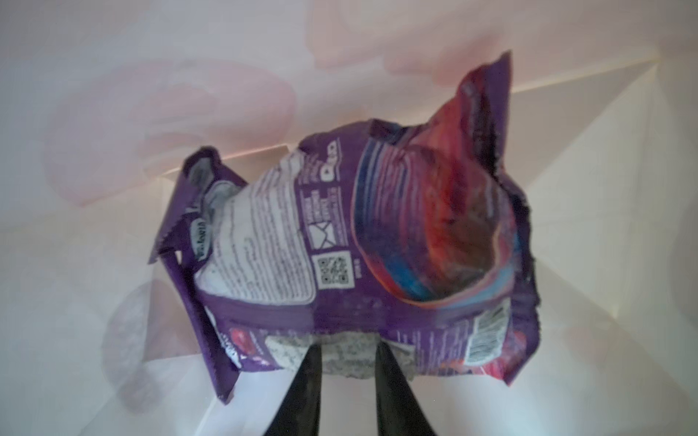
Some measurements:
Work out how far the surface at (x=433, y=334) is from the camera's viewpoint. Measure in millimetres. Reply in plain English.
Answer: In this image, the depth of the surface at (x=433, y=334) is roughly 86 mm.
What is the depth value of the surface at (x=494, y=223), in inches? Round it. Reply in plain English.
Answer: The surface at (x=494, y=223) appears at a camera distance of 3 in.
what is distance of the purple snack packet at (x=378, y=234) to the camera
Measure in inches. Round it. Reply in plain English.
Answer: The purple snack packet at (x=378, y=234) lies at roughly 3 in from the camera.
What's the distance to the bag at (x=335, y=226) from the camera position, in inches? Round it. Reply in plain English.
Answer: The camera sees the bag at (x=335, y=226) at a depth of 3 in.
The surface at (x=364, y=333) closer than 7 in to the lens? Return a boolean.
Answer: True
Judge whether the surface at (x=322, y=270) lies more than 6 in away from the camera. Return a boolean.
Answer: False
